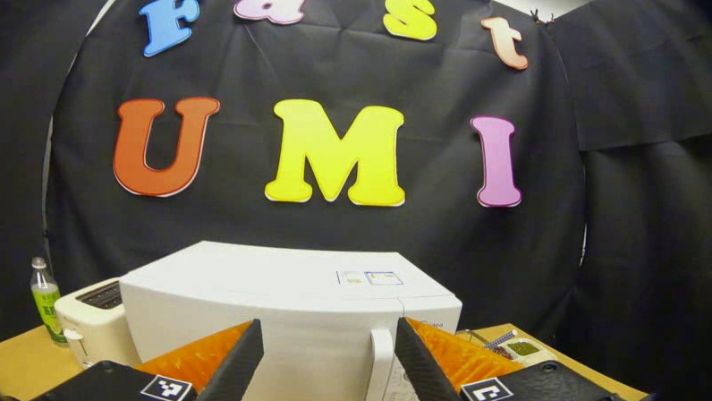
Which of these two is further from the camera: the white boxy microwave oven located at (270,328), the surface at (317,136)? Answer in a sentence.
Answer: Of the white boxy microwave oven located at (270,328) and the surface at (317,136), the more remote from the camera is the surface at (317,136).
Is it the case that the surface at (208,18) lies farther from the camera than the surface at (123,321)?
Answer: Yes
Which lies at the greater depth: the surface at (351,92) or the surface at (345,351)? Answer in a sentence.
Answer: Of the surface at (351,92) and the surface at (345,351), the one farther from the camera is the surface at (351,92).
Work out how far the surface at (339,114) is from the camera's viewpoint. Answer in a sentence.
Answer: Relative to the camera, the surface at (339,114) sits at a depth of 0.740 m.
What depth does the camera see the surface at (184,124) at? Answer in a sentence.
Answer: By my estimate, the surface at (184,124) is 0.639 m from the camera.
Q: distance between the white boxy microwave oven located at (270,328) and the surface at (345,351)? Answer in a sentence.
Answer: distance from the white boxy microwave oven located at (270,328) to the surface at (345,351) is roughly 0.087 m
